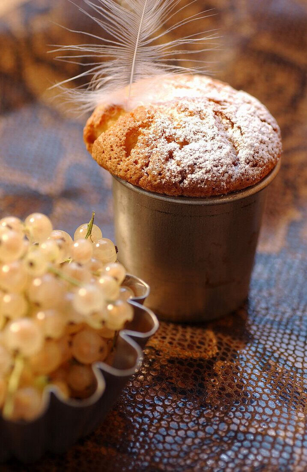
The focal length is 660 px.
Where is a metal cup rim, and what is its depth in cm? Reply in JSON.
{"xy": [207, 199], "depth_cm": 22.3}
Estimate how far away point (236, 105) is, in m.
0.243
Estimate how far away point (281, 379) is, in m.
0.231
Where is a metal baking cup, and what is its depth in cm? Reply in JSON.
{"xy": [190, 247], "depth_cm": 23.3}
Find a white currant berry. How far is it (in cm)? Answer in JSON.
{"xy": [23, 337], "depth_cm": 17.3}
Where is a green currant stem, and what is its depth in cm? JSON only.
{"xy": [13, 386], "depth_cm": 17.4}
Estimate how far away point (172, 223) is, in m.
0.229
